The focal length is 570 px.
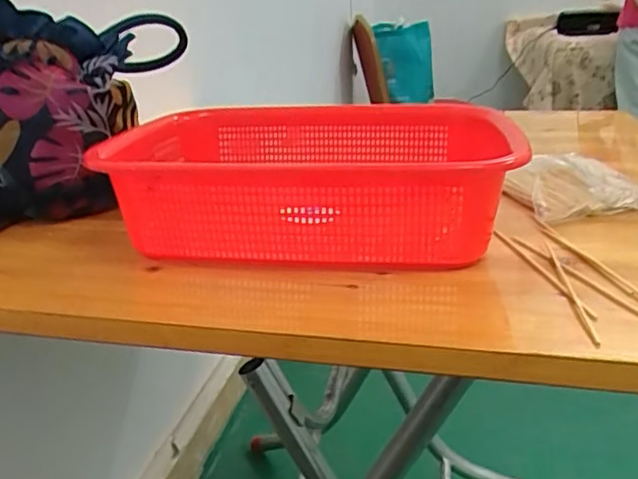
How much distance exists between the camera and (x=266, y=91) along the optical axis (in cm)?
87.4

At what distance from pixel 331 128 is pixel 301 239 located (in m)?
0.212

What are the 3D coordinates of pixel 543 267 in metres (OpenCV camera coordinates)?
(0.163, 0.020, 0.414)

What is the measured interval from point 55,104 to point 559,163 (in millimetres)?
464

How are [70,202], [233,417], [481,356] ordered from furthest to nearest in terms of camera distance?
[233,417]
[70,202]
[481,356]

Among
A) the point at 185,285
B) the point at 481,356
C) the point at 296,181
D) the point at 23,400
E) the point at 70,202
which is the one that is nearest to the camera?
the point at 481,356

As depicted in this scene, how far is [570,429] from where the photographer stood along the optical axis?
3.831ft

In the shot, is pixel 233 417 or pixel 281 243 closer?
pixel 281 243

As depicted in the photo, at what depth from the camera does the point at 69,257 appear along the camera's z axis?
469 mm

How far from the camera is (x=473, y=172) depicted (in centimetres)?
36.5

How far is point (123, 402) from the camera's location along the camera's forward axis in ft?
2.967

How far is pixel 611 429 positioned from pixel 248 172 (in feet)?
3.575

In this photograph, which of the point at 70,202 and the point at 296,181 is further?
the point at 70,202

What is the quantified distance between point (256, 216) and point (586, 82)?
6.802 feet

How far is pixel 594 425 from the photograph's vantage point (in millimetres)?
1160

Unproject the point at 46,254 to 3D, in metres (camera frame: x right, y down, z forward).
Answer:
(-0.230, 0.013, 0.481)

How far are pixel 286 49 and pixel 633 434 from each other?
40.28 inches

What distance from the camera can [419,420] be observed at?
0.547 m

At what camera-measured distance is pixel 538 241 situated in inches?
18.12

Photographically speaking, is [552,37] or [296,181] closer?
[296,181]

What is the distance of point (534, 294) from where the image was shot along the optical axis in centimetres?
37.8

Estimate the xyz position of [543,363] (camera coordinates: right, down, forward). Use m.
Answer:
(0.125, 0.069, 0.317)

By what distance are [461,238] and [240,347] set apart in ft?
0.594
